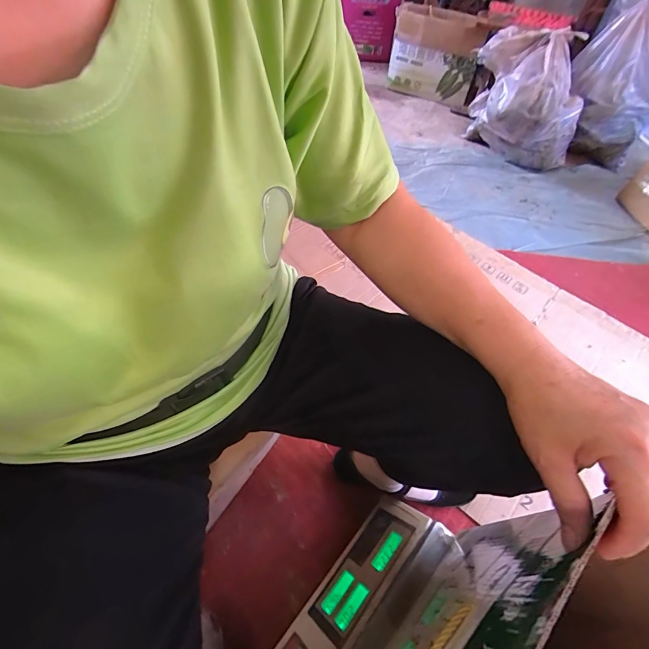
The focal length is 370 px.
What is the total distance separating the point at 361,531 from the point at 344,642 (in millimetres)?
147

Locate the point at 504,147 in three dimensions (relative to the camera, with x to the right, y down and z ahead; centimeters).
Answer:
(65.3, -64.1, 133.6)

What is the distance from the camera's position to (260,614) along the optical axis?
0.543m

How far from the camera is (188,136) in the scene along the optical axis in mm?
190

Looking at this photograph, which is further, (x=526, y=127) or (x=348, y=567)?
(x=526, y=127)

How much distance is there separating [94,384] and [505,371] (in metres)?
0.271

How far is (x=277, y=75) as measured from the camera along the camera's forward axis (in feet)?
0.705

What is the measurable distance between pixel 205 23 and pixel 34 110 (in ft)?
0.302

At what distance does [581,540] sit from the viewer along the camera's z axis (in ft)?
0.713

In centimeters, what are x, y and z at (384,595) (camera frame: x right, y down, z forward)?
(8.0, 36.1, 49.1)

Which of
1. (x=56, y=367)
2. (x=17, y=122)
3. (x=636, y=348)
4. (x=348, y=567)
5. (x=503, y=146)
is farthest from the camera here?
(x=503, y=146)

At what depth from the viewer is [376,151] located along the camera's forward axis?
296 millimetres

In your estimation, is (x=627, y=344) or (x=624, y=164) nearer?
(x=627, y=344)

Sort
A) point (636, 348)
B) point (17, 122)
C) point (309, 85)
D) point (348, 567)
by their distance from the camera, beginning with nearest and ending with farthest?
point (17, 122) → point (309, 85) → point (348, 567) → point (636, 348)

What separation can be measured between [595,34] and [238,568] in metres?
1.994

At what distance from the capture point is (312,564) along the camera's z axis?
577mm

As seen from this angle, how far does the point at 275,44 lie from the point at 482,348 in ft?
0.771

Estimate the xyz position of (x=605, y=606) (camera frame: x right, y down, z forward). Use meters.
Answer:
(0.255, 0.256, 0.334)

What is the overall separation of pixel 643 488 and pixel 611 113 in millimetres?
1619

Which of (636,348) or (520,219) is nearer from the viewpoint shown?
(636,348)

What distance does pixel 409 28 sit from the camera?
5.016 feet

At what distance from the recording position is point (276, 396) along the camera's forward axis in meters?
0.408

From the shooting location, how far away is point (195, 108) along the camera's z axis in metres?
0.186
